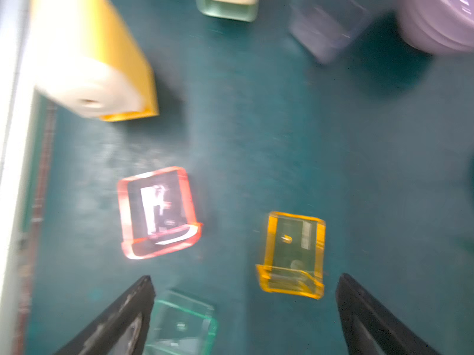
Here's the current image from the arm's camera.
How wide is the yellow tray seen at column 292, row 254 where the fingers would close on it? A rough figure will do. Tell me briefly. I'd estimate 0.06 meters.
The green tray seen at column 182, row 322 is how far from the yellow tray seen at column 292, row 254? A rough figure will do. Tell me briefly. The distance is about 0.12 meters.
